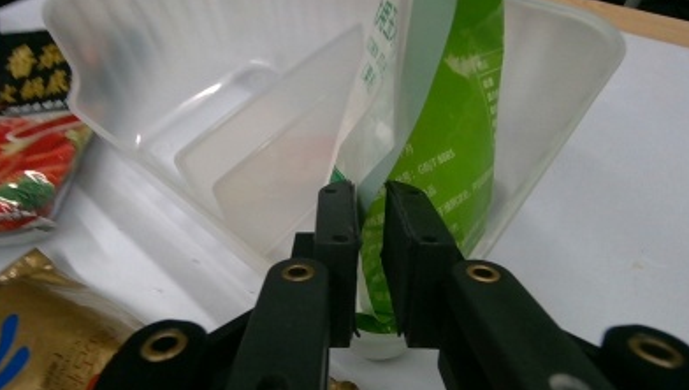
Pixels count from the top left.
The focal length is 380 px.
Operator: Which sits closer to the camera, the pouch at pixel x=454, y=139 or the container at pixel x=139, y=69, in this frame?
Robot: the pouch
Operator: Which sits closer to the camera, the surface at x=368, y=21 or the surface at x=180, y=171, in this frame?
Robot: the surface at x=180, y=171
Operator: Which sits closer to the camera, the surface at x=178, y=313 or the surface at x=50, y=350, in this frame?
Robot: the surface at x=50, y=350
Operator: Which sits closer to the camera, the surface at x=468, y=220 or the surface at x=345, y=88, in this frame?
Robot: the surface at x=468, y=220
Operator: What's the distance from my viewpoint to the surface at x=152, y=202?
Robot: 22.0 centimeters
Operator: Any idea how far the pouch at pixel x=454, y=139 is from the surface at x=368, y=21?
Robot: 11.3 centimeters
